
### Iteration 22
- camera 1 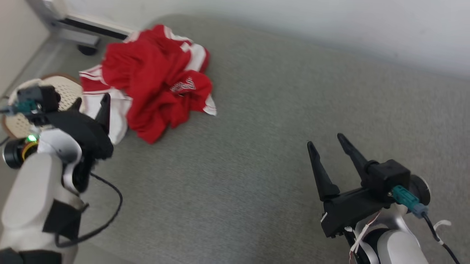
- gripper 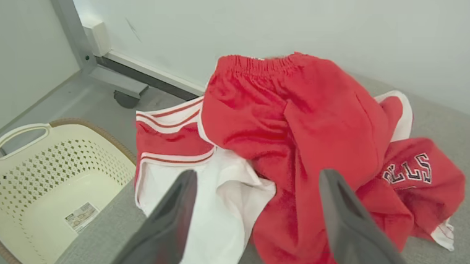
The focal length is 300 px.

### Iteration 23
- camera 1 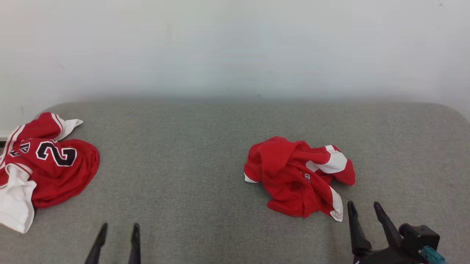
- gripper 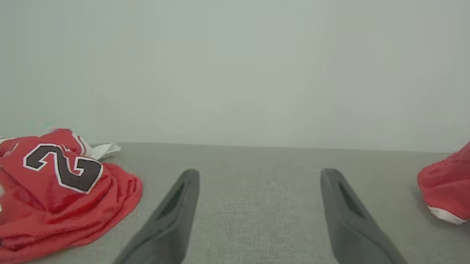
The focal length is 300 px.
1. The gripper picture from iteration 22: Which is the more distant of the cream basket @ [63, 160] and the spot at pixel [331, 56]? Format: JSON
{"value": "cream basket @ [63, 160]"}
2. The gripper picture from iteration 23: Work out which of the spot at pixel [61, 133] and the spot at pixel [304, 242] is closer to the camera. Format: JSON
{"value": "spot at pixel [304, 242]"}
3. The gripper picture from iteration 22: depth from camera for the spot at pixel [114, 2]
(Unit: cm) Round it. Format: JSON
{"value_cm": 77}
